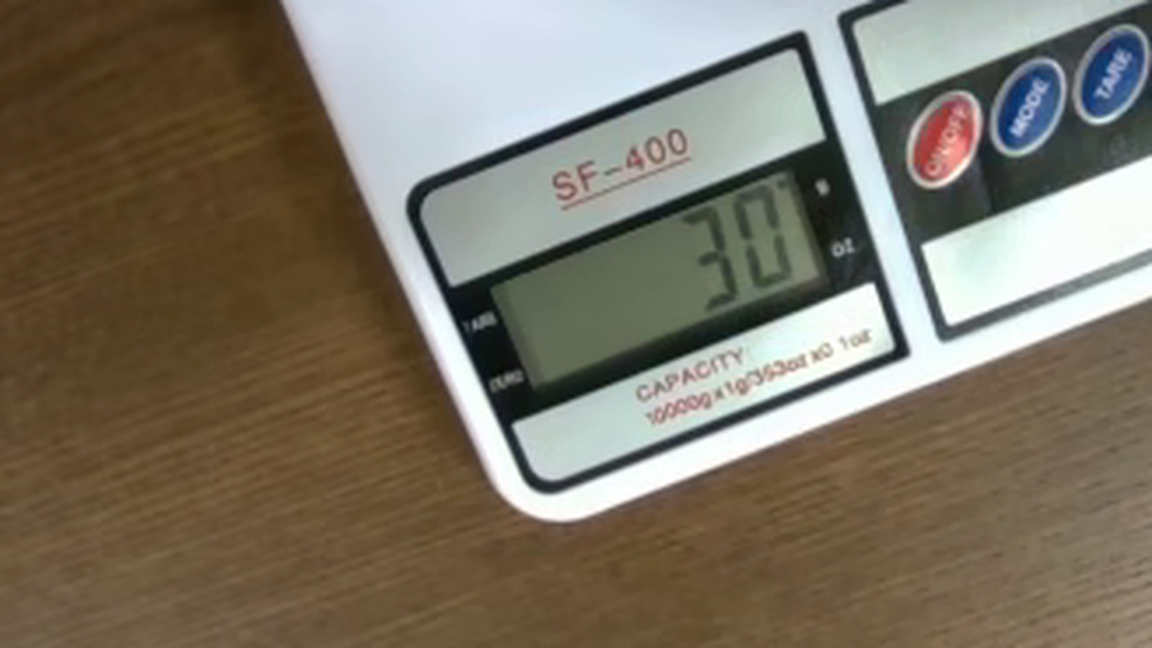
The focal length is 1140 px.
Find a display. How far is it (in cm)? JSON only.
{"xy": [719, 257], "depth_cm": 18.6}
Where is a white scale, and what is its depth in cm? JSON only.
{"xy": [814, 54], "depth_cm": 17.9}
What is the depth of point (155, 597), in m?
0.21
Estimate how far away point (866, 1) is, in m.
0.18
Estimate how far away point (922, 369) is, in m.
0.19
